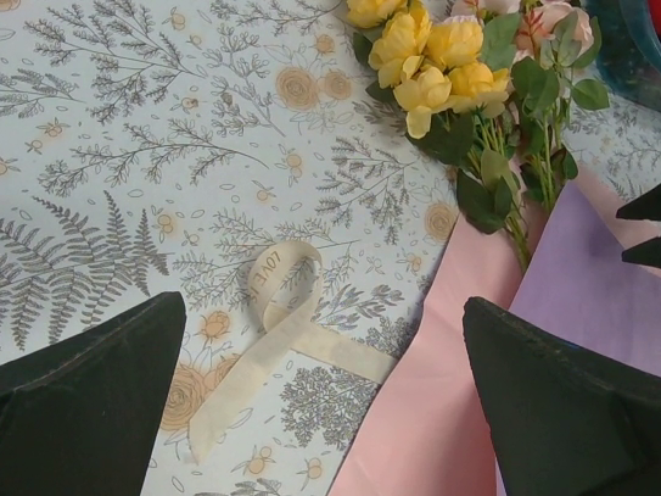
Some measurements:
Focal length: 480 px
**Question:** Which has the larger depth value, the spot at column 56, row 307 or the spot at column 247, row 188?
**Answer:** spot at column 247, row 188

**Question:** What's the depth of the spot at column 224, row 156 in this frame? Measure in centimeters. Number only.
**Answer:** 37.1

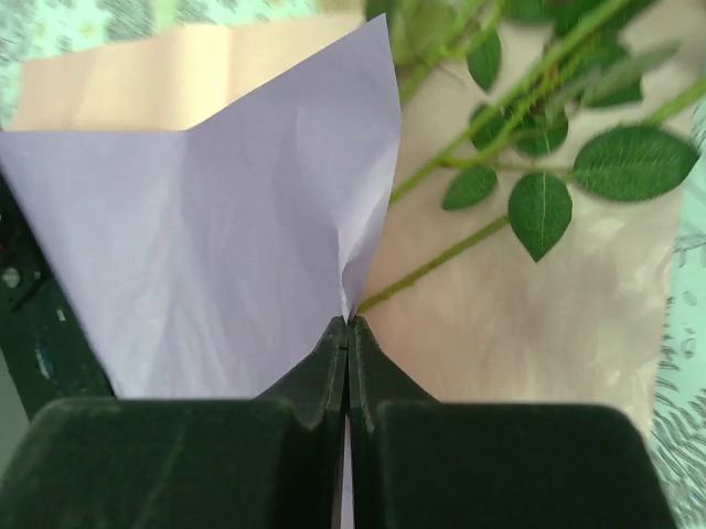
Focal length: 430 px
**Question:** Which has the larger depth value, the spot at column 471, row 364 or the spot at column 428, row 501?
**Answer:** spot at column 471, row 364

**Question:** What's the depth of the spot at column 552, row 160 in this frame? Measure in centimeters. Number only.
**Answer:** 21.8

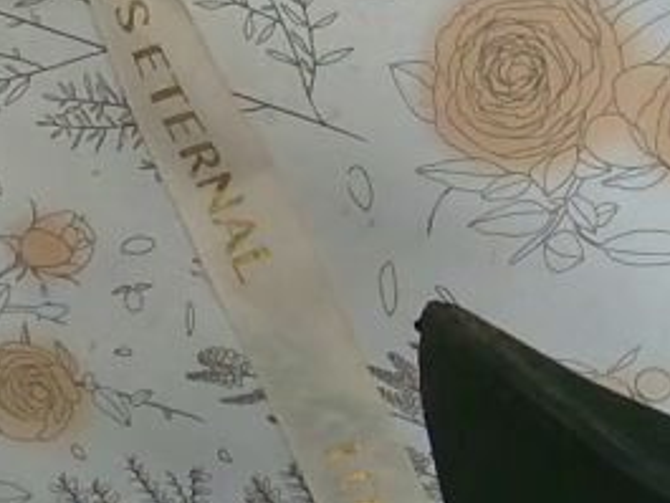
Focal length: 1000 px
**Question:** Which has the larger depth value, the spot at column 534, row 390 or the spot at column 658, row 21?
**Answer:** spot at column 658, row 21

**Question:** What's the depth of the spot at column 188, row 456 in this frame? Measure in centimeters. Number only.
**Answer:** 24.9

